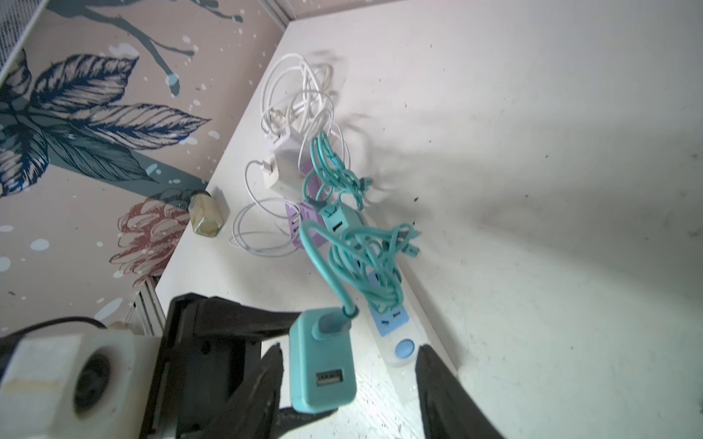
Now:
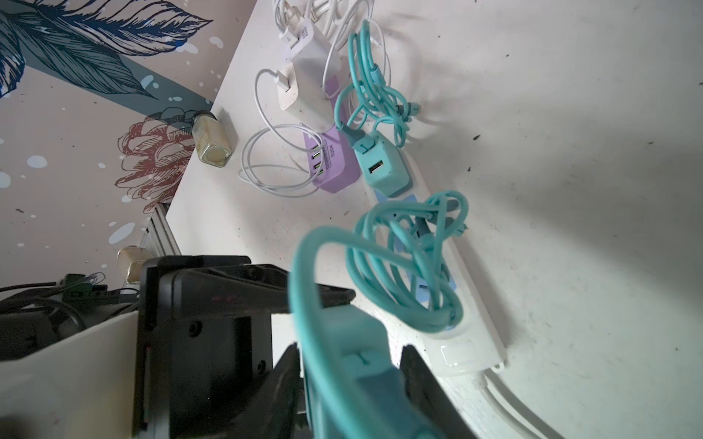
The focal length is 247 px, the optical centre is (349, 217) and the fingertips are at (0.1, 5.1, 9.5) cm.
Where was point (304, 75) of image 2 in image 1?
[284, 160]
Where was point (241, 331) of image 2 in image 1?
[235, 361]
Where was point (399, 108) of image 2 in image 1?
[354, 183]
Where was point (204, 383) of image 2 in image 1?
[205, 395]
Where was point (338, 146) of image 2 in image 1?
[313, 212]
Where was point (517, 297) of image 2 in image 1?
[460, 322]
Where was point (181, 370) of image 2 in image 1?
[191, 380]
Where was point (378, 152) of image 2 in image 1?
[338, 215]
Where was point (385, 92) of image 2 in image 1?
[341, 173]
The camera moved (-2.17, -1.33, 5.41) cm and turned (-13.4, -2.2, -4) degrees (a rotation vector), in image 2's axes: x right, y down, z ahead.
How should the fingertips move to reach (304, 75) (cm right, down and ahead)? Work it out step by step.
Same point in image 1: (284, 160)
Lens distortion: small, but non-square pixels can throw off triangulation
Depth by eye ≈ 25.8 cm
Right of the camera ≈ -4.7 cm
Down from the camera ≈ -13.9 cm
From the fingertips = (right, down, depth) - fingertips = (-4.7, -13.9, 25.8) - (0.1, 5.1, 9.5) = (-4.8, -19.0, 16.3) cm
Between the fingers? no
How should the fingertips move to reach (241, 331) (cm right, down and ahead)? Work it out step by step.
Same point in image 1: (235, 361)
Lens distortion: small, but non-square pixels can throw off triangulation
Depth by eye ≈ 14.8 cm
Right of the camera ≈ -6.5 cm
Down from the camera ≈ 6.5 cm
From the fingertips = (right, down, depth) - fingertips = (-6.5, 6.5, 14.8) - (0.1, 5.1, 9.5) = (-6.6, 1.4, 5.3) cm
Between the fingers? no
